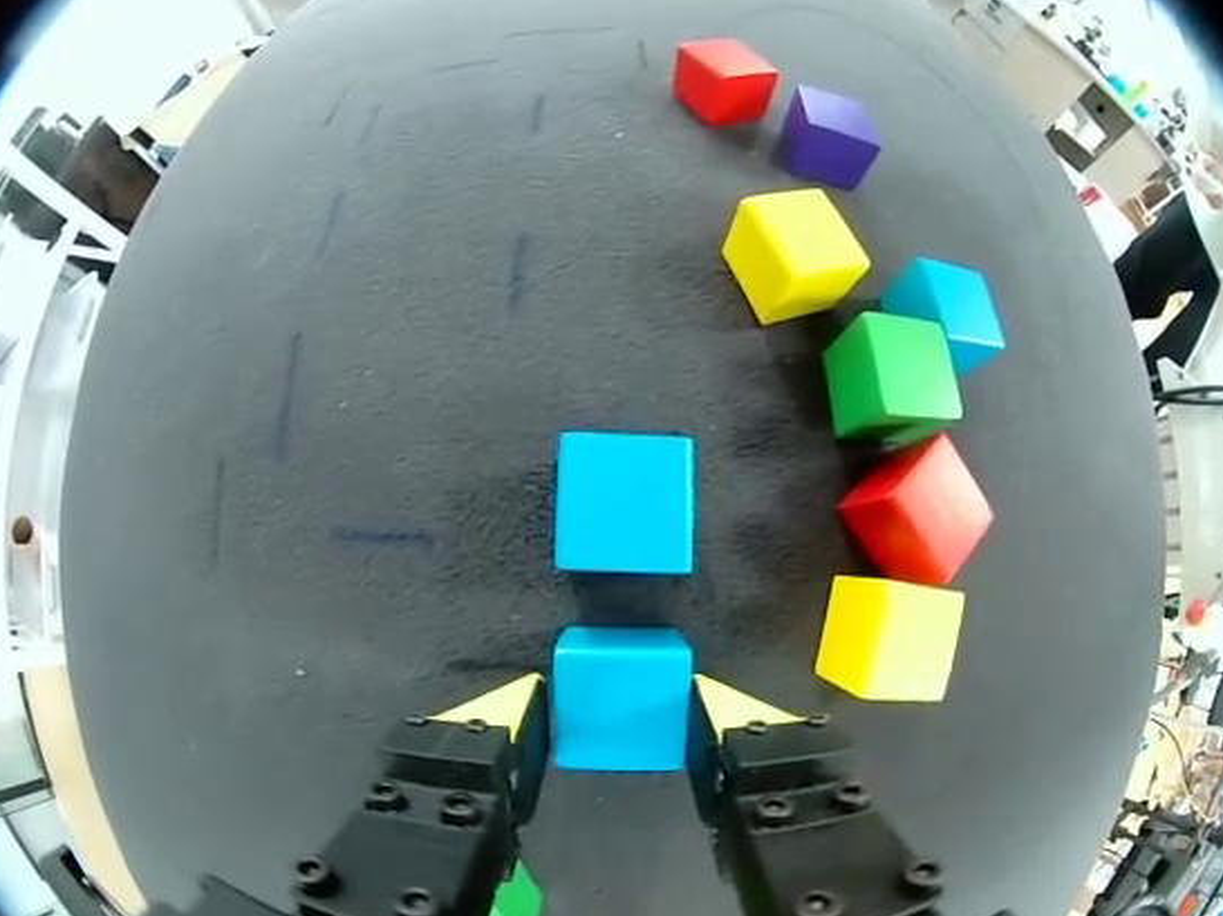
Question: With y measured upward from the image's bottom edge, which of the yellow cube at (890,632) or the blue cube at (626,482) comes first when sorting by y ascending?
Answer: The yellow cube

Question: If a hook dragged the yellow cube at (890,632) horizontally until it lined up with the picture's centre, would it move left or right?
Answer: Left

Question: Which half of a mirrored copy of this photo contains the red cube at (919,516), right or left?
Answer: Left

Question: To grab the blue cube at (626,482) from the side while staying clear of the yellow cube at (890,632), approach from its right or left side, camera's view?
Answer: Left

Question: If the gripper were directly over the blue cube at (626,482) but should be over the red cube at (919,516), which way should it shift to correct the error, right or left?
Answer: Right

